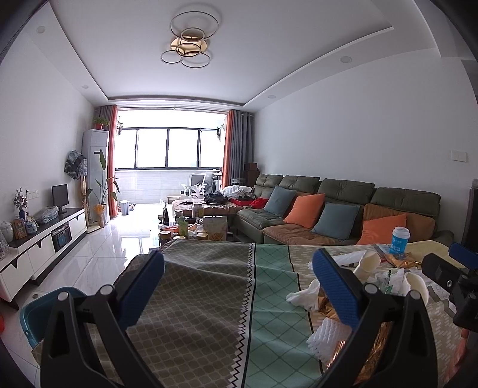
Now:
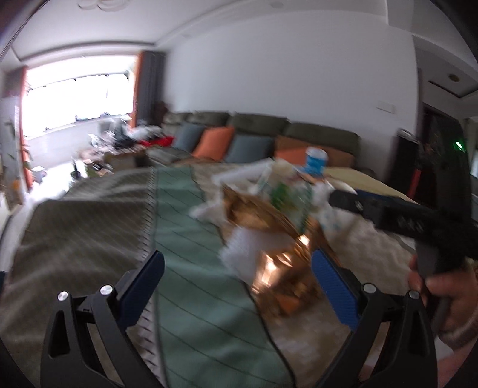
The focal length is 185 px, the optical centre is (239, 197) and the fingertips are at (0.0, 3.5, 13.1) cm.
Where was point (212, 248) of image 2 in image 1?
[301, 331]
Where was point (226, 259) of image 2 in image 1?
[311, 342]
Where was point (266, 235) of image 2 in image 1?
[349, 329]
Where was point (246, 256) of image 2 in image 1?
[328, 343]
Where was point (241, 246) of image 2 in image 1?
[324, 335]
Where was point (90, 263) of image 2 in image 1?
[192, 326]
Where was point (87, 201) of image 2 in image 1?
[190, 267]
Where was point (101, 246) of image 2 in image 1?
[202, 313]
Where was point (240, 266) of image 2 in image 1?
[320, 350]
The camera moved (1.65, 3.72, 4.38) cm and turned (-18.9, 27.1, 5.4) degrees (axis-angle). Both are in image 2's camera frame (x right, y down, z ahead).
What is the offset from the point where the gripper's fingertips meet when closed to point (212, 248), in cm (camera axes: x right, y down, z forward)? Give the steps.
In image 1: (301, 331)
Lens distortion: too large to triangulate
Depth ≈ 18.1 cm
Right of the camera ≈ -2.8 cm
Down from the camera ≈ 5.2 cm
Offset = (right, down, depth) − fingertips = (-2.8, 5.2, 18.1) − (0.0, 3.5, 13.1) = (-2.8, 1.7, 5.0) cm
Would closing now pinch that exact spot? no
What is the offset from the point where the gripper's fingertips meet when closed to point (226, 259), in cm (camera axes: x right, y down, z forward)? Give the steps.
In image 1: (311, 342)
Lens distortion: too large to triangulate
Depth ≈ 16.4 cm
Right of the camera ≈ -1.3 cm
Down from the camera ≈ 5.7 cm
Offset = (right, down, depth) − fingertips = (-1.3, 5.7, 16.4) − (0.0, 3.5, 13.1) = (-1.3, 2.2, 3.3) cm
Would closing now pinch that exact spot? no
